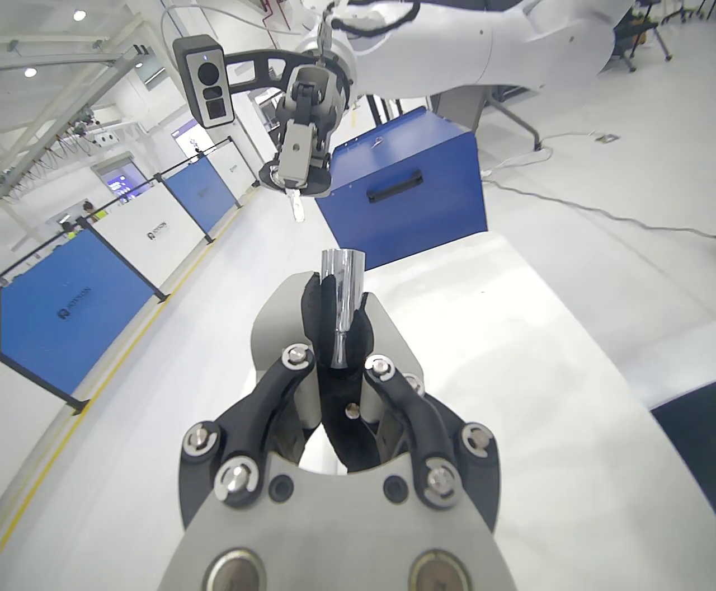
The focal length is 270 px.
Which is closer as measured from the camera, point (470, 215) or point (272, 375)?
point (272, 375)

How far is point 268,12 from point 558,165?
784.4 centimetres

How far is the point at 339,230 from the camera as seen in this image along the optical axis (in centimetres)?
75.4

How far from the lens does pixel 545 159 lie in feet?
6.28

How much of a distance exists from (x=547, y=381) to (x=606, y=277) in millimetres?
1129

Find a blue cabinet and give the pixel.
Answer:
(403, 185)

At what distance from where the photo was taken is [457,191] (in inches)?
25.97

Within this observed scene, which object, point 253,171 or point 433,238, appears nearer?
point 433,238

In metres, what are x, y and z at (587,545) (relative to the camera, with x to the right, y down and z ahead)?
(0.237, 0.236, 0.226)

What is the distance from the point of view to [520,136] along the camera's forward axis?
2.35 meters

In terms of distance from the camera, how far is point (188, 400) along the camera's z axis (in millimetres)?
1634

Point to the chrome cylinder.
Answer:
(342, 278)

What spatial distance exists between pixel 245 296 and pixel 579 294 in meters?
2.23

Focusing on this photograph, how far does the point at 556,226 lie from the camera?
1.40m

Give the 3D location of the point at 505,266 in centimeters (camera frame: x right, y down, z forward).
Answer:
(33.1, -7.0, 53.5)

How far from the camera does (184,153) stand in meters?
5.17

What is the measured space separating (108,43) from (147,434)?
5.92m

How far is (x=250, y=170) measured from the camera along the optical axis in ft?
19.55
